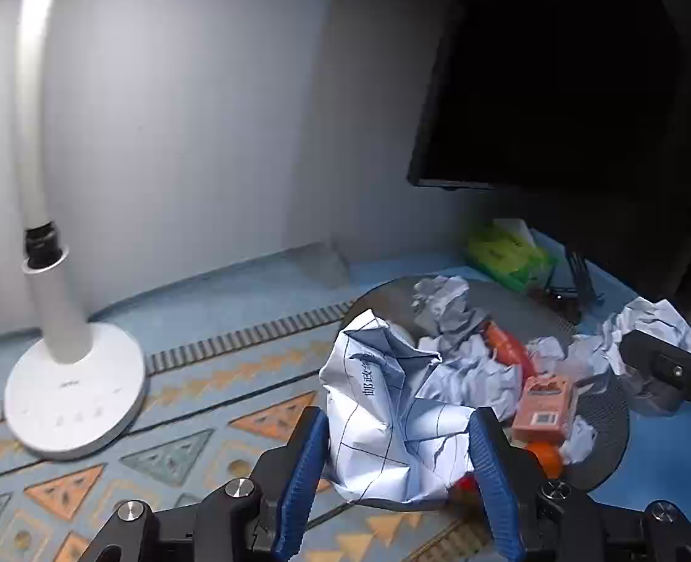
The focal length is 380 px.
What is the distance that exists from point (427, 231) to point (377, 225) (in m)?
0.11

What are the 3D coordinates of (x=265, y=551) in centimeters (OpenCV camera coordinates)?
(-1.7, 5.1, 5.9)

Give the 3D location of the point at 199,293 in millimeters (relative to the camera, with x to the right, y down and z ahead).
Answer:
(-172, 11, 424)

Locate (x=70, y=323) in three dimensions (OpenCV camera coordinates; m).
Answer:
(-0.253, 0.030, 0.278)

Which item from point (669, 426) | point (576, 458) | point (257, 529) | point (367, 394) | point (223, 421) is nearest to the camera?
point (257, 529)

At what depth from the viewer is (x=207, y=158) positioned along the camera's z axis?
14.31 inches

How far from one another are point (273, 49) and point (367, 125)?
15.6 cm

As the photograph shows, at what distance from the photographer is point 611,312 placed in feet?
1.65

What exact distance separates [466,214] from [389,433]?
0.58 meters

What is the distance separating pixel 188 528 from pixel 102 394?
274 mm

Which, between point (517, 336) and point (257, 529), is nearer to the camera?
point (257, 529)

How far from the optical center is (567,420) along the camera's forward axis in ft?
0.82

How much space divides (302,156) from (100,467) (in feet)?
1.22

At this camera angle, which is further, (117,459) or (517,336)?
(517,336)

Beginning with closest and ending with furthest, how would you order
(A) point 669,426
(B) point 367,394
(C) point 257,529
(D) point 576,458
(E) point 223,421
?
(C) point 257,529 → (B) point 367,394 → (D) point 576,458 → (E) point 223,421 → (A) point 669,426

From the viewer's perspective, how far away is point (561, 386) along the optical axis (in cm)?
27.1

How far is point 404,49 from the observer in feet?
1.32

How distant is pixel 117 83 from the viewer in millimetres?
269

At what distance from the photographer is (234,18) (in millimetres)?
294

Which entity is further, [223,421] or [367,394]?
[223,421]

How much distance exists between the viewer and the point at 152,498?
0.22 meters

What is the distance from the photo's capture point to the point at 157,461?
0.812ft

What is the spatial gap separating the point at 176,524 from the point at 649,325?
22.2 cm
